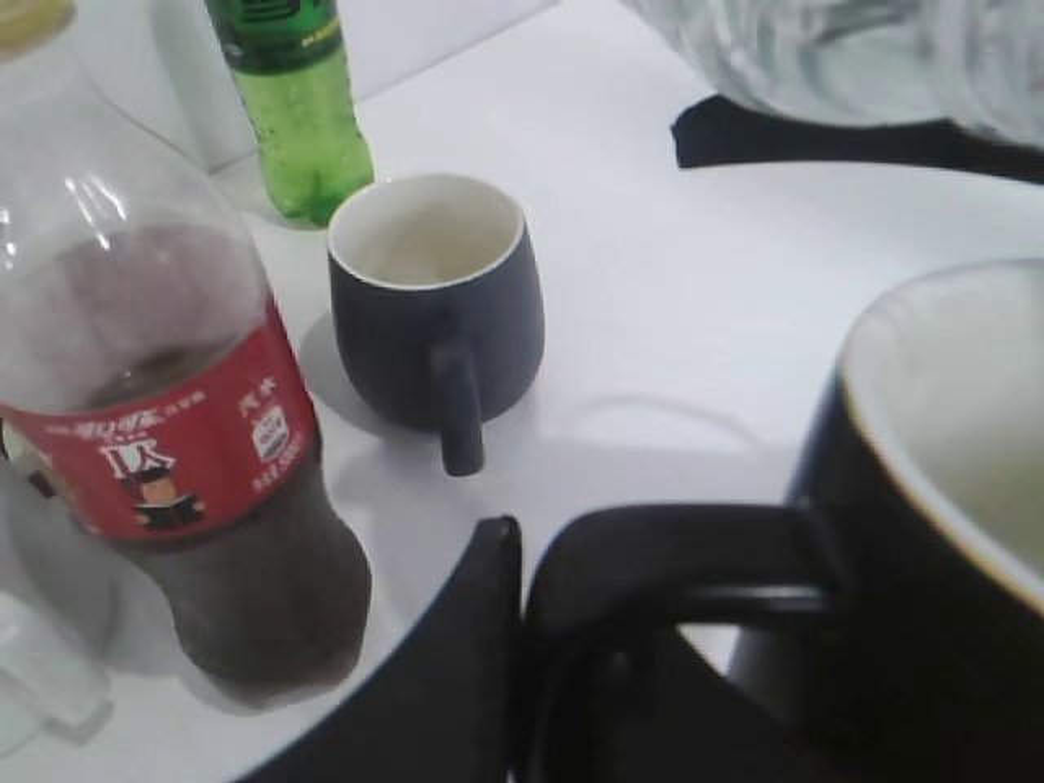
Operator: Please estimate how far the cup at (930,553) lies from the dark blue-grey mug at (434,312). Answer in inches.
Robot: 9.3 inches
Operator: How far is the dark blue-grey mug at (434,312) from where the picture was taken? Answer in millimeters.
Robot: 290 millimeters
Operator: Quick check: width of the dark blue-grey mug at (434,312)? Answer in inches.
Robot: 3.3 inches
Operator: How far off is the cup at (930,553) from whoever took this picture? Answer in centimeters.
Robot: 6.6 centimeters
